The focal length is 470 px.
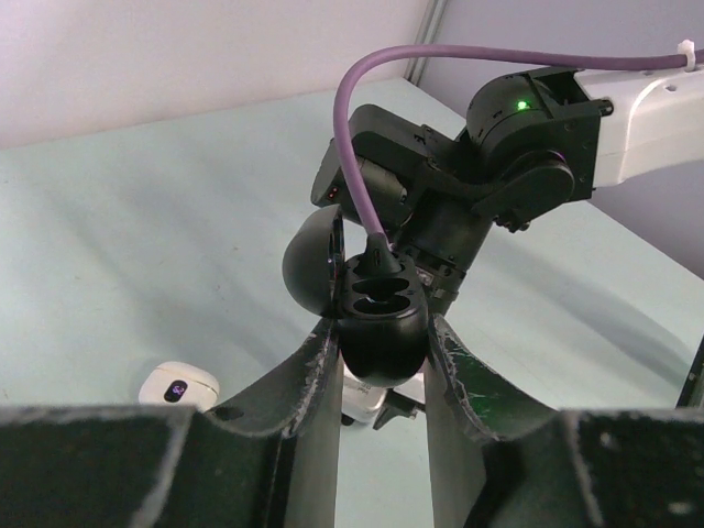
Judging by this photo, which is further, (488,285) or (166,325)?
(488,285)

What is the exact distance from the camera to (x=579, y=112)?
244mm

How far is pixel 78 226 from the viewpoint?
0.49 m

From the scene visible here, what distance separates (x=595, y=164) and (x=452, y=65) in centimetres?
78.0

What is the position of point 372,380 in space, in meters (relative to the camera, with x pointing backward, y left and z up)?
(-0.123, -0.006, -0.030)

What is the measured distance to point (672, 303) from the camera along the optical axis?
0.65 metres

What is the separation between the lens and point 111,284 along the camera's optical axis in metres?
0.45

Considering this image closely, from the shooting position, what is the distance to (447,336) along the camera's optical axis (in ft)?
0.40

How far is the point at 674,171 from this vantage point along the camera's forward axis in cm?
73.7

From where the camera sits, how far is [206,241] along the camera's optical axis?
51.7 centimetres

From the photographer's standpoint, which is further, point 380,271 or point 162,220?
point 162,220

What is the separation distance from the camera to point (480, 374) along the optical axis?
94 mm

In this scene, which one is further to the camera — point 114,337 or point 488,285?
point 488,285

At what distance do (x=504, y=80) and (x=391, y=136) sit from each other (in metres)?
0.08

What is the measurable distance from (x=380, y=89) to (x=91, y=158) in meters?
0.53

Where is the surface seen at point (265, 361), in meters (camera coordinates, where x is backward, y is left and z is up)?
(-0.431, 0.076, -0.087)

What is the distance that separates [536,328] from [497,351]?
0.246 ft

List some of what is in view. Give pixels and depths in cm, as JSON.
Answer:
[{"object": "open black case", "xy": [381, 347], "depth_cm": 11.8}, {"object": "white case", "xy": [179, 387], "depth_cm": 37.1}]
